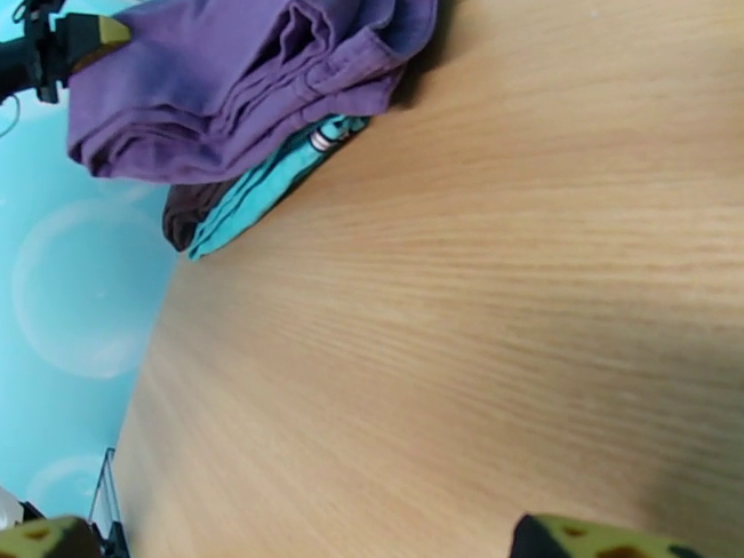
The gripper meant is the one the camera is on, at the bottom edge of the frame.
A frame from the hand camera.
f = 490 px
Using the camera on my hand, how far up or down is the trousers located at (260, 55) from where I point?
a. up 4.2 inches
b. down 4.2 inches
a
Verify: TCP axis passes within 2 inches of the teal cloth located at (260, 189).
a. No
b. Yes
b
What's the along-axis gap between the gripper tips and the trousers located at (260, 55)?
a. 11.5 inches
b. 21.6 inches
c. 6.1 inches
a
Report the distance the teal cloth located at (260, 189) lies ahead of the fingertips along the gripper's heading.
a. 12.8 inches
b. 23.3 inches
a
